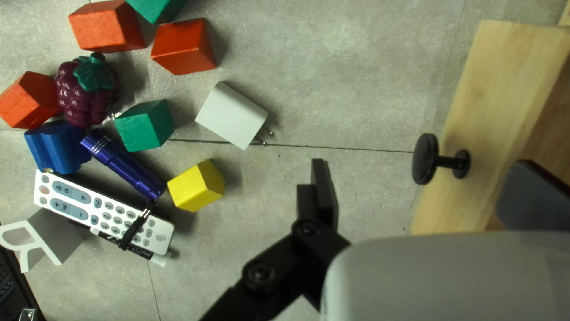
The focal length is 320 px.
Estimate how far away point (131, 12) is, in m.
0.26
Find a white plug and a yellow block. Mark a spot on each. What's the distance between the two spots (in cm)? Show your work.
White plug: at (232, 116), depth ≈ 27.8 cm
Yellow block: at (196, 187), depth ≈ 30.0 cm
Difference across the image ≈ 7.4 cm
Depth difference = 30.0 - 27.8 = 2.2 cm
Distance = sqrt(difference across the image^2 + depth difference^2) = sqrt(7.4^2 + 2.2^2) = 7.7 cm
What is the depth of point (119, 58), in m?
0.28
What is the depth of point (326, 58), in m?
0.28
